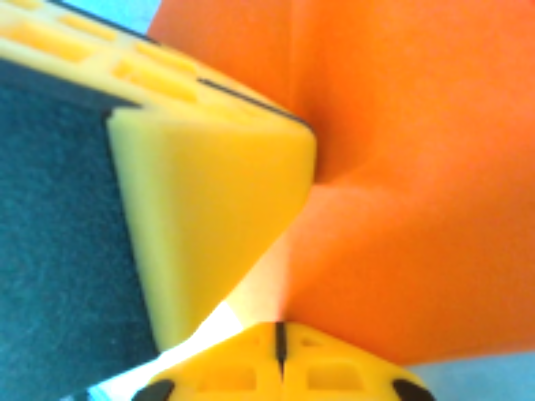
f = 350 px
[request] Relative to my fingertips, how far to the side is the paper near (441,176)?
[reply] 0.024 meters to the right or so.
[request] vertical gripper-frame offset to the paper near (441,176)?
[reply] The paper near (441,176) is 0.054 meters up.
